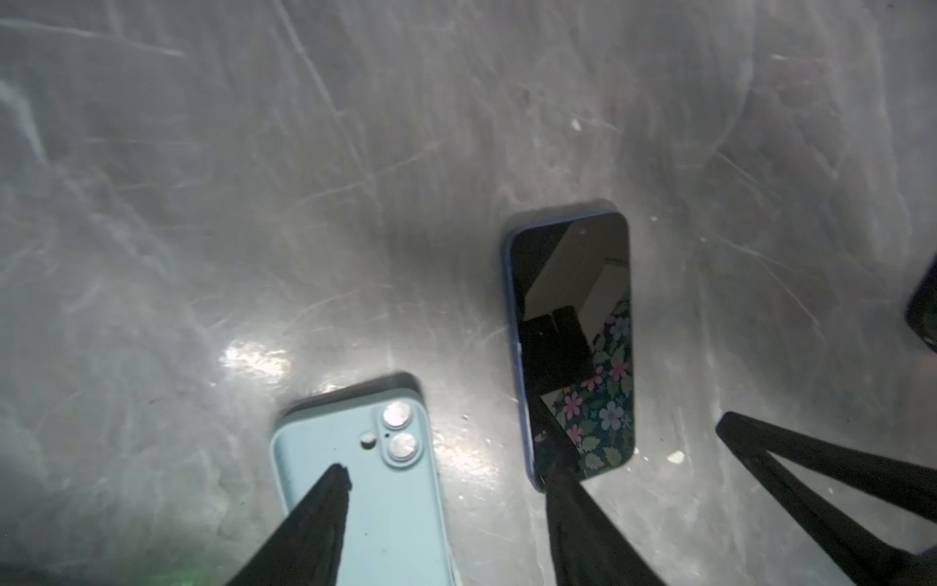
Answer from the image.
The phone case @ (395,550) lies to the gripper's left.
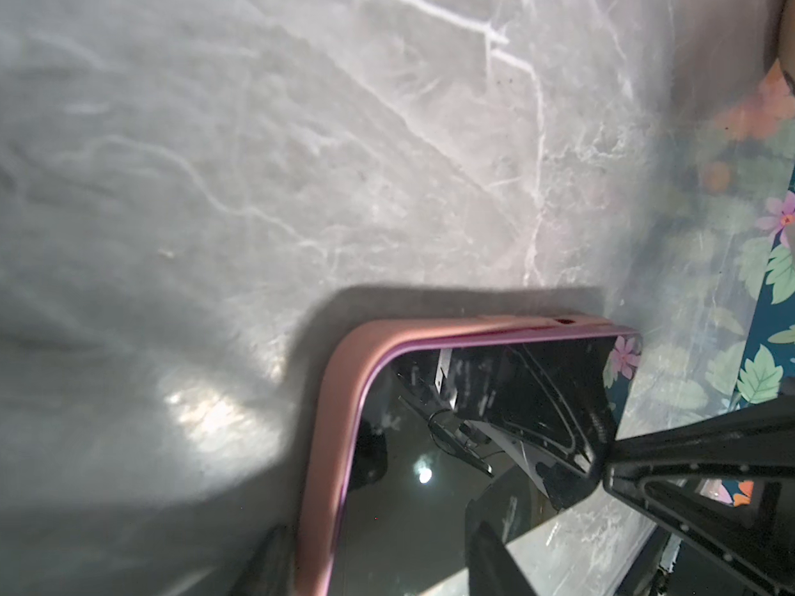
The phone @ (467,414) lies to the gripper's right.
